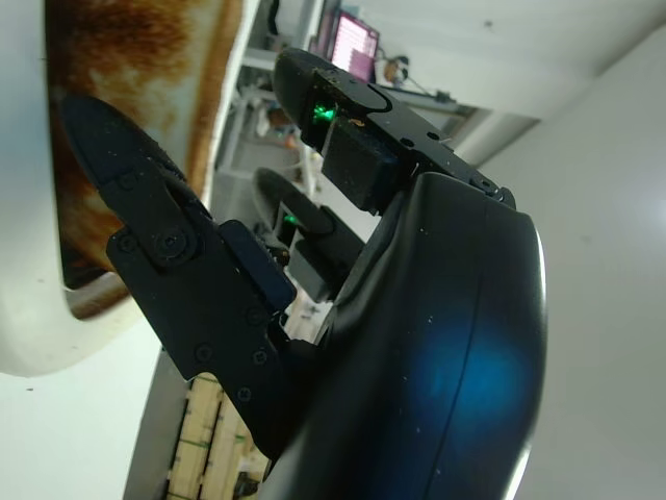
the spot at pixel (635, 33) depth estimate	2.3 m
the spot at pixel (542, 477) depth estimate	2.2 m
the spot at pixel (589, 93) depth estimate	2.8 m
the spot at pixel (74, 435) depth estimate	0.3 m
